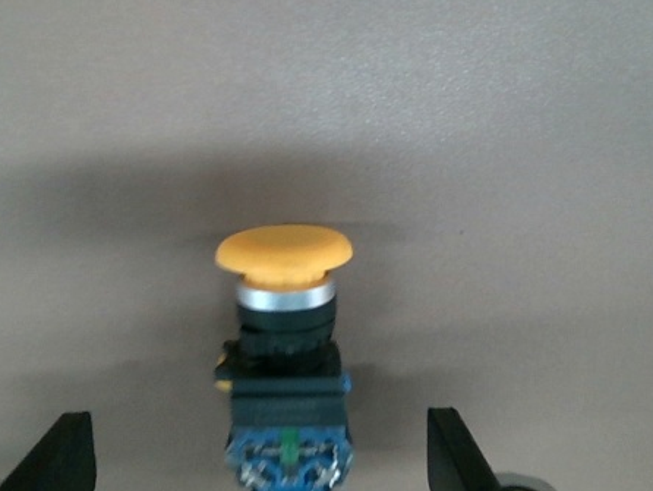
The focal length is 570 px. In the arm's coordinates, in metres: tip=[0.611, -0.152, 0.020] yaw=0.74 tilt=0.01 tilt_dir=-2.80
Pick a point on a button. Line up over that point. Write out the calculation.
Button: at (283, 343)
Where the gripper would land: (260, 419)
Gap right in the picture ≈ 0.008 m
Gap up in the picture ≈ 0.022 m
Picture right, in the arm's axes = (cos(yaw), sin(yaw)) = (cos(0.74), sin(0.74)) = (0.738, 0.674)
Picture up, in the arm's axes = (-sin(yaw), cos(yaw)) = (-0.674, 0.738)
Move = gap right × picture right + gap up × picture up = 0.008 × (0.738, 0.674) + 0.022 × (-0.674, 0.738) = (-0.009, 0.022) m
Goal = tip + move = (0.611, -0.152) + (-0.009, 0.022) = (0.602, -0.130) m
Distance to move = √((-0.009)² + 0.022²) = 0.024 m
Lined up before moving (within 0.02 m)? 0.024 ≥ 0.02, so no
